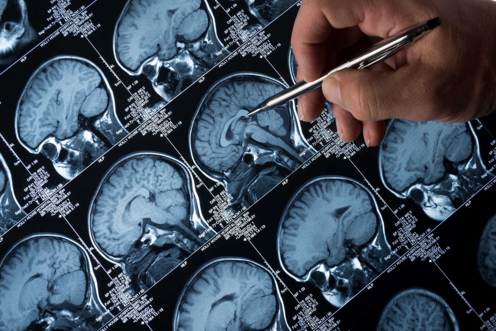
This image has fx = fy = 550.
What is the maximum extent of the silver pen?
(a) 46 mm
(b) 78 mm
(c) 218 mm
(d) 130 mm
(d) 130 mm

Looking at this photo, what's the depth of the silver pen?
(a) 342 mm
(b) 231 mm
(a) 342 mm

